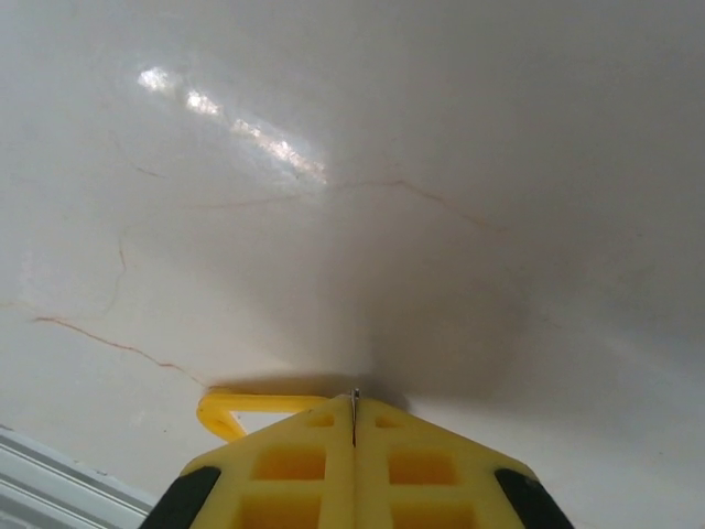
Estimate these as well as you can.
How far into the scene is pixel (396, 435), counting from the camera? I need it in cm. Number only. 7.4
How far is pixel (436, 34) from me, looking through this camera? I need it in cm. Number only. 6.1
Give the depth of pixel (509, 476) relative to the camera. I need it in cm. Number only. 6.2
Determine whether pixel (76, 389) or pixel (376, 281) is closer to the camera. pixel (376, 281)
Estimate the distance between the camera and pixel (150, 371). I need it in cm. Number only. 11.4
